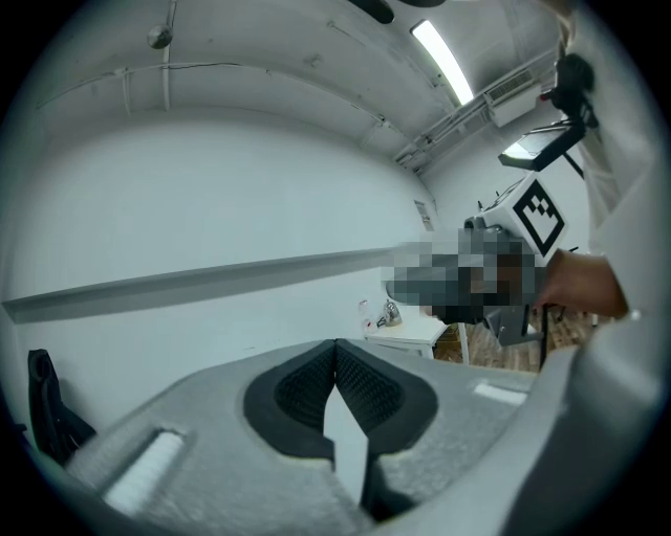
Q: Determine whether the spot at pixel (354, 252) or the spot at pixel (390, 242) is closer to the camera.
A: the spot at pixel (354, 252)
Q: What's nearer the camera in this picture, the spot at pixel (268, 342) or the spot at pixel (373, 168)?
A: the spot at pixel (268, 342)
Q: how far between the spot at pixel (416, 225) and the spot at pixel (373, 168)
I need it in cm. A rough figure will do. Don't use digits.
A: ninety-two centimetres
